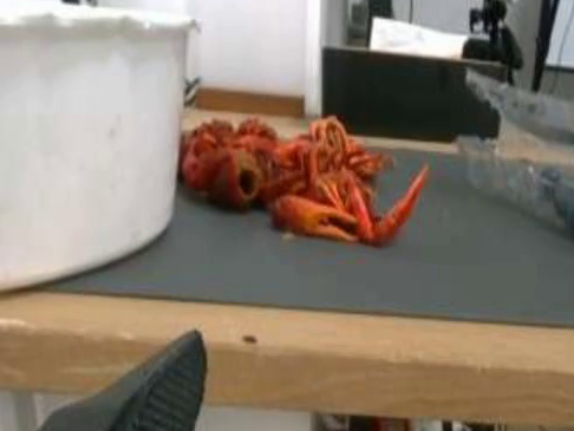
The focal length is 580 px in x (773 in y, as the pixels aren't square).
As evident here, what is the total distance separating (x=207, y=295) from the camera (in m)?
0.275

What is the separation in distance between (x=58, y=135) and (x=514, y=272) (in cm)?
23.1

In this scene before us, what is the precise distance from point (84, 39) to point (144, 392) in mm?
186

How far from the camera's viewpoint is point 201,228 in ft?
1.166

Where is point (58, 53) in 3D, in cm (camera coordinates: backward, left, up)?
(-25.1, 8.8, 4.7)

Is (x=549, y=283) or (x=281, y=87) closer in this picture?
(x=549, y=283)

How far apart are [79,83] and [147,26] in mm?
37

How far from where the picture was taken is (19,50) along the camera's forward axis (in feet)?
0.791

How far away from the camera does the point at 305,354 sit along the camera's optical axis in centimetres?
23.3

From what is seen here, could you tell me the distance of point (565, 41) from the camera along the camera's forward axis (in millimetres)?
2388

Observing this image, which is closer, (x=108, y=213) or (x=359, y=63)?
(x=108, y=213)

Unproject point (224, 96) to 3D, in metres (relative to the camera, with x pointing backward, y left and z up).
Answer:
(-0.831, 0.080, 0.121)

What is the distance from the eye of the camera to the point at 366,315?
0.854 feet

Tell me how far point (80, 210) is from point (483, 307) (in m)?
0.188

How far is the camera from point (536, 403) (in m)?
0.224

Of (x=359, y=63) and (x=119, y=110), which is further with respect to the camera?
(x=359, y=63)

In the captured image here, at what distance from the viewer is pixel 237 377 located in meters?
0.238

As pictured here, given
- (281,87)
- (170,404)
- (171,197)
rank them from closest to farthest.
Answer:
(170,404)
(171,197)
(281,87)

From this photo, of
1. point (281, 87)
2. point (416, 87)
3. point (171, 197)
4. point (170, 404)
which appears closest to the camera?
point (170, 404)

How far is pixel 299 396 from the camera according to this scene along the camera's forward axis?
0.774ft

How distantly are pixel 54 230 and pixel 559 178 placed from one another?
12.49 inches

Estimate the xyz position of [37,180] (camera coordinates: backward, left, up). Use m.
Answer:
(-0.260, 0.101, 0.010)

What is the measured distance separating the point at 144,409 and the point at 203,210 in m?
0.296
